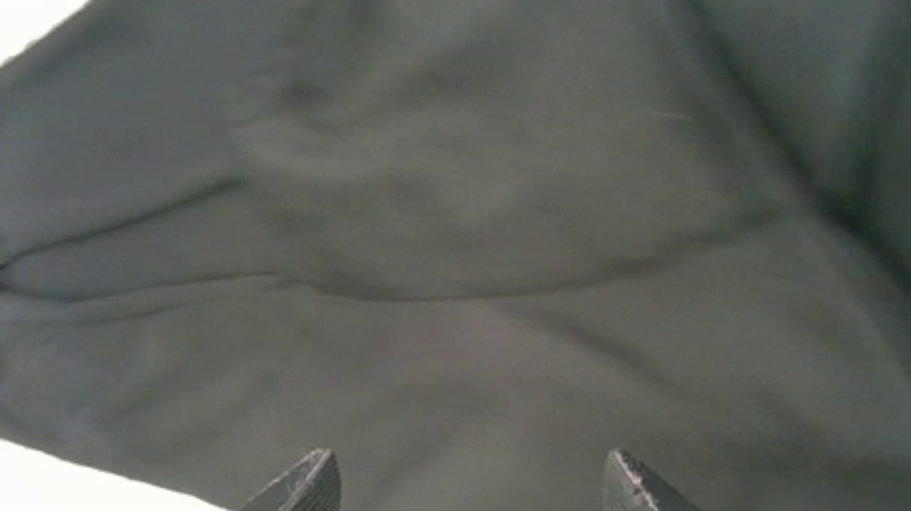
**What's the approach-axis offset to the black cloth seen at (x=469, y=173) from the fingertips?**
11.5 centimeters

